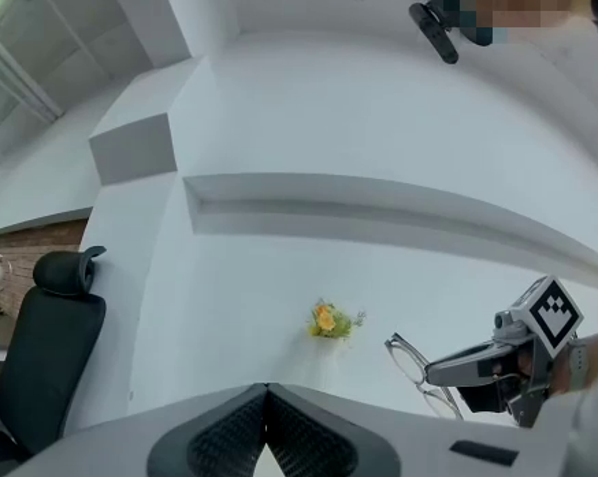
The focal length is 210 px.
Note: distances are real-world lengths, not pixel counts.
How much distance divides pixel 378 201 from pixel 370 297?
0.357 meters

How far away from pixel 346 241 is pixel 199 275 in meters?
0.554

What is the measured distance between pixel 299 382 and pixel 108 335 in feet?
2.012

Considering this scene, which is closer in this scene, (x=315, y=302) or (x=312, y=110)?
(x=315, y=302)

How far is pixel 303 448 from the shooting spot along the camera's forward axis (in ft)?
0.192

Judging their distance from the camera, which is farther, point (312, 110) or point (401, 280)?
point (312, 110)

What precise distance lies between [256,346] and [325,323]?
27.0 centimetres

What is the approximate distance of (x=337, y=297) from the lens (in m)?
0.669

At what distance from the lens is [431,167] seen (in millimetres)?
717

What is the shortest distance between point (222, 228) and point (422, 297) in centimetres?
77.7

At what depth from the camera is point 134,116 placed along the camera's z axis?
58.7 centimetres

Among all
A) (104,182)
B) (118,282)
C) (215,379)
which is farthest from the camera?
(104,182)

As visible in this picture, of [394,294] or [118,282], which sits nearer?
[118,282]

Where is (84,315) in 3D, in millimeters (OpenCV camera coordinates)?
(-542, 173, 330)

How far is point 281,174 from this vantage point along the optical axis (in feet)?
2.241

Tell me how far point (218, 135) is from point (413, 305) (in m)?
0.958

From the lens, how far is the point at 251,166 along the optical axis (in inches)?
27.21

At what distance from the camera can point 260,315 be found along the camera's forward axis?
0.637 meters

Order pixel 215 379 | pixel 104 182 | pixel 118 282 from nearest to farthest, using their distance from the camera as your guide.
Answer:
pixel 118 282 → pixel 215 379 → pixel 104 182

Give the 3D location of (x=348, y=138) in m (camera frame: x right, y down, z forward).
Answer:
(0.185, -0.367, 0.753)

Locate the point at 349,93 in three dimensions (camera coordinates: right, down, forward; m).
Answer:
(0.246, -0.669, 0.894)

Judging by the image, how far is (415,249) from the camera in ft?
2.464

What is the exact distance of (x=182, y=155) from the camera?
673 mm
